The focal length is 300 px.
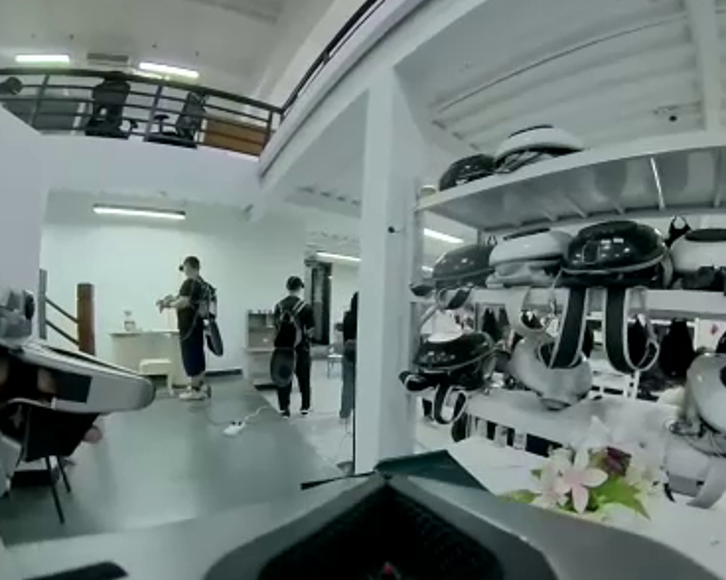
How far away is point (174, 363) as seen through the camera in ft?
12.105

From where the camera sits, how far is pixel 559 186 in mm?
951

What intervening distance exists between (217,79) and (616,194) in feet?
22.850

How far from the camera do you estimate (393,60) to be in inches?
56.99

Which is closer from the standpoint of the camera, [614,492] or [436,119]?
[614,492]

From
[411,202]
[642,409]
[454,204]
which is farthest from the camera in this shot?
[411,202]

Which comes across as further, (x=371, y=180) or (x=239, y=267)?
(x=239, y=267)

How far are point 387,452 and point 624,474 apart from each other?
4.119ft

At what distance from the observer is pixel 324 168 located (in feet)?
10.807

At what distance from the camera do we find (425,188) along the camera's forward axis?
1.367 metres

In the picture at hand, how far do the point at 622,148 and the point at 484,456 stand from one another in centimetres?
92.8

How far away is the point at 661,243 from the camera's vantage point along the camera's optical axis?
646mm

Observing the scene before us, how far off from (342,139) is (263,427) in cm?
260.2

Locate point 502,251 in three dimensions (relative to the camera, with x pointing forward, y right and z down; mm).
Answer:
(994, 485, -144)

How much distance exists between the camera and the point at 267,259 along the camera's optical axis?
4.826 meters

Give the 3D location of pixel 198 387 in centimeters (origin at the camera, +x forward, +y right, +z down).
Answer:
(339.7, -207.8, 116.4)

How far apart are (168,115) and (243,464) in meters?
4.138

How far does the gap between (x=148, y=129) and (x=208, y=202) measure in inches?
52.25

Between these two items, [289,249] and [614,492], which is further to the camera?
[289,249]

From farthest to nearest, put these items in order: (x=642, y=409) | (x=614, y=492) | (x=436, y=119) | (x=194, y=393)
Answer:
1. (x=194, y=393)
2. (x=436, y=119)
3. (x=642, y=409)
4. (x=614, y=492)

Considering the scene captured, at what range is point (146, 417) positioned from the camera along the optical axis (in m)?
2.546

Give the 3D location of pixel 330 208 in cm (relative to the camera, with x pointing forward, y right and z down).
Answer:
(409.2, -44.7, -111.9)

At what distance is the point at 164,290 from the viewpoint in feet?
13.305
